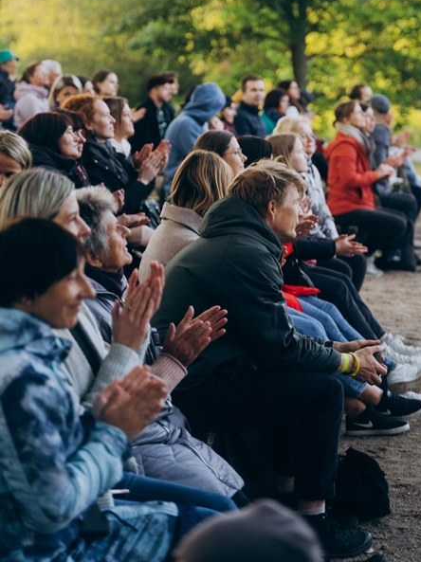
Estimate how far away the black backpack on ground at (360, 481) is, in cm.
467.6
